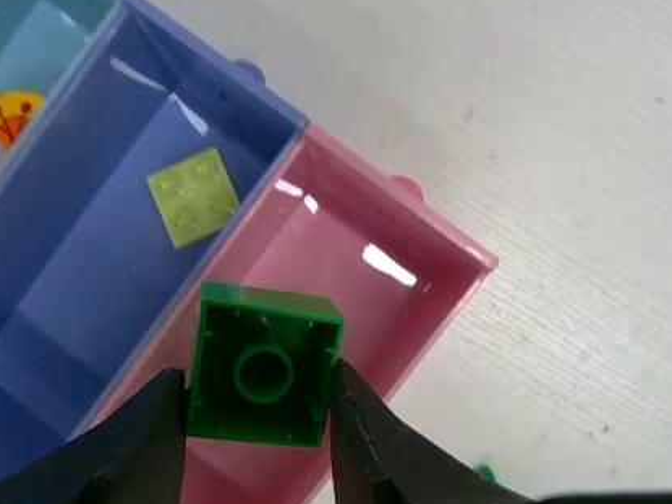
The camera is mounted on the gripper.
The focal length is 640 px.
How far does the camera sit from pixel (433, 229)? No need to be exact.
0.21 m.
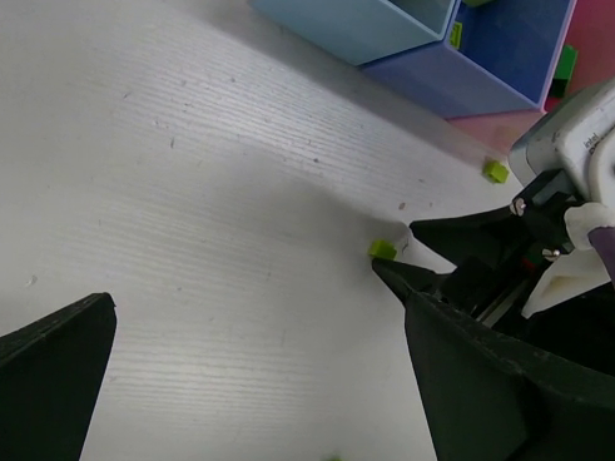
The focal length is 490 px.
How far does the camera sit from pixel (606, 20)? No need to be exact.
0.34 m.
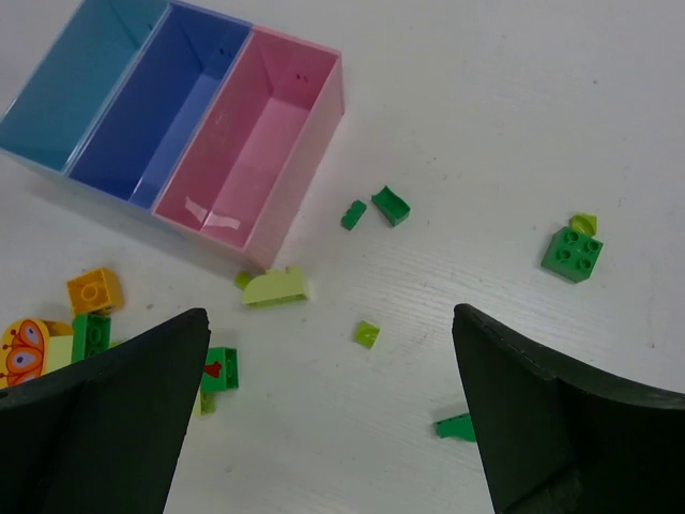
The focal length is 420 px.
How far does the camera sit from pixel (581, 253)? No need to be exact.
0.32 m.
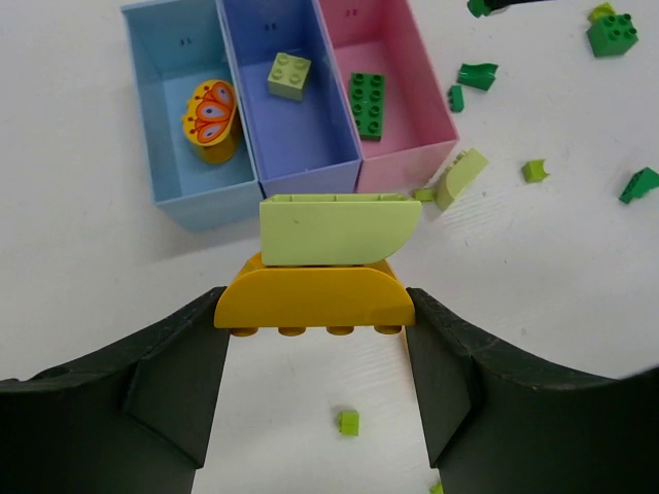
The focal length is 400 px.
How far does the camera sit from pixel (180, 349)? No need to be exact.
0.10 m.
